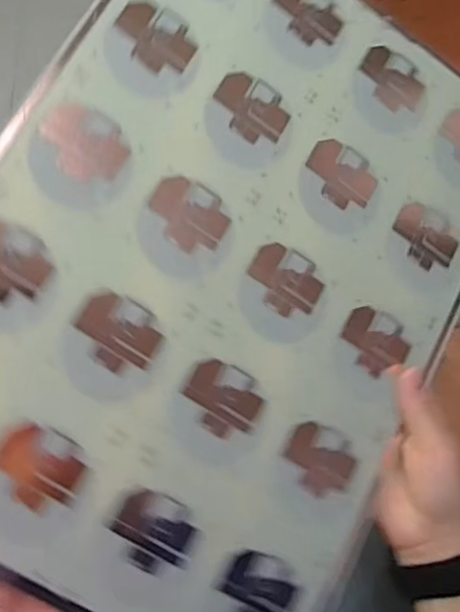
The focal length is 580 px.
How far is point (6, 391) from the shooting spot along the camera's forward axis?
32.6cm

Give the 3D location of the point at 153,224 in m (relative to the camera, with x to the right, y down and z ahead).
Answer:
(-0.050, -0.053, 0.362)

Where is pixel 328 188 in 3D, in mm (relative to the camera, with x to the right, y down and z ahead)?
(66, -85, 413)

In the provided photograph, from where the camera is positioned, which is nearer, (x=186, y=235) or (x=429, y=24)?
(x=186, y=235)

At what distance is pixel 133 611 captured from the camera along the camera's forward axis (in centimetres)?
35.7

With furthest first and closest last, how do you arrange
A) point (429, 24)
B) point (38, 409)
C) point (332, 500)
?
1. point (429, 24)
2. point (332, 500)
3. point (38, 409)

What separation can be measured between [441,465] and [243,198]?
214 millimetres

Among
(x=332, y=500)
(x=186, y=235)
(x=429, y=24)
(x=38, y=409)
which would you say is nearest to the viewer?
(x=38, y=409)

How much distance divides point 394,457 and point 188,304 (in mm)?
179

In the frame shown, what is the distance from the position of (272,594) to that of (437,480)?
0.13 metres

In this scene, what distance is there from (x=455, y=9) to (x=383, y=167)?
27.8cm

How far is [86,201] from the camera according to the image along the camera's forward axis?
1.132 feet

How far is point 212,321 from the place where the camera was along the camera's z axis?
0.38 meters

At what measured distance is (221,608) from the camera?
0.38 m

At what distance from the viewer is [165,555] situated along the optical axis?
36.7 centimetres

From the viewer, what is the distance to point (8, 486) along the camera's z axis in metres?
0.33

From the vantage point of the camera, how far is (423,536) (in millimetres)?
421

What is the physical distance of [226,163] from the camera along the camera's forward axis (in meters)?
0.38

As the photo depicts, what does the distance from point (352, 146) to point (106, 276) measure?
0.653 feet

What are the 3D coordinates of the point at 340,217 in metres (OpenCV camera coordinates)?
(0.074, -0.064, 0.415)

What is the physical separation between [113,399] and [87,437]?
26 millimetres

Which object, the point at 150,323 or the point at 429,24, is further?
the point at 429,24
